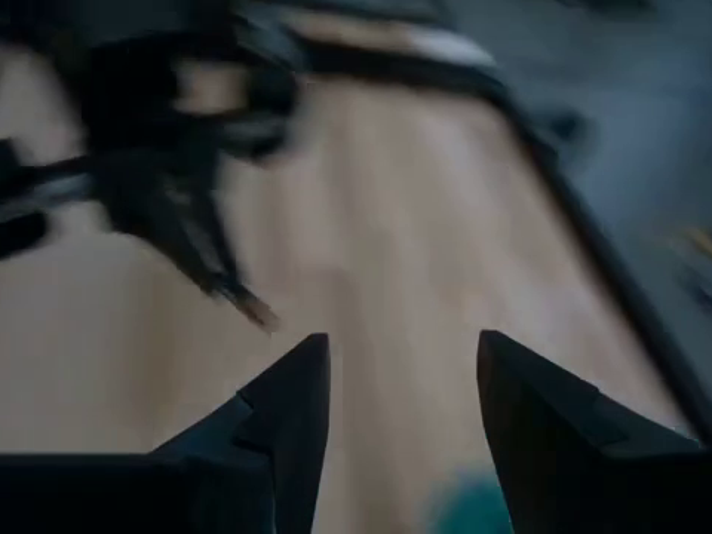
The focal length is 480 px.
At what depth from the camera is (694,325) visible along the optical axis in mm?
1722

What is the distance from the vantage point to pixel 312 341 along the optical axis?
99mm

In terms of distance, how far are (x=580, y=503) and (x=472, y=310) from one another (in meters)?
0.343

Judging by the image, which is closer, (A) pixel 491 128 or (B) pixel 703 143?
(A) pixel 491 128

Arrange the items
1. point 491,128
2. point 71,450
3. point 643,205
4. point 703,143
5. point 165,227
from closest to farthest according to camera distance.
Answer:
1. point 165,227
2. point 71,450
3. point 491,128
4. point 643,205
5. point 703,143

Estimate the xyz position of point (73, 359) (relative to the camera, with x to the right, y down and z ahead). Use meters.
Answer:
(-0.177, 0.058, 0.297)

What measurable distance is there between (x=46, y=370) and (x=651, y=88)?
3589 millimetres

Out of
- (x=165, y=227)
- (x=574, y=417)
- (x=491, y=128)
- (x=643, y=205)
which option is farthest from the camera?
(x=643, y=205)

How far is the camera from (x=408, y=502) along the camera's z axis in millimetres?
289

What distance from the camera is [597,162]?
7.597ft

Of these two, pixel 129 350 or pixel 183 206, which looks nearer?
pixel 183 206

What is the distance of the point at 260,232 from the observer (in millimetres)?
402

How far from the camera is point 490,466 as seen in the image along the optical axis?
31.5 cm

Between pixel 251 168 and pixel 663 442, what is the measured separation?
16.95 inches

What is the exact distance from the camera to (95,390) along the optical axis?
287 mm

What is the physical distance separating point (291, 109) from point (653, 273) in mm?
1978

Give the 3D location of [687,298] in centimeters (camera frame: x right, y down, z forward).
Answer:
(123.3, 11.9, 180.8)

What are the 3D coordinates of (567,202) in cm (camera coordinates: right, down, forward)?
(22.4, -6.8, 51.7)

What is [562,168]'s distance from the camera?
0.551 meters

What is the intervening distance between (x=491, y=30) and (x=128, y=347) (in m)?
3.259

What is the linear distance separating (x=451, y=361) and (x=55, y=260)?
0.974 ft

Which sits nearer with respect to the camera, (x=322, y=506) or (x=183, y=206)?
(x=183, y=206)

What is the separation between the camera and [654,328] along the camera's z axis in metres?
0.414
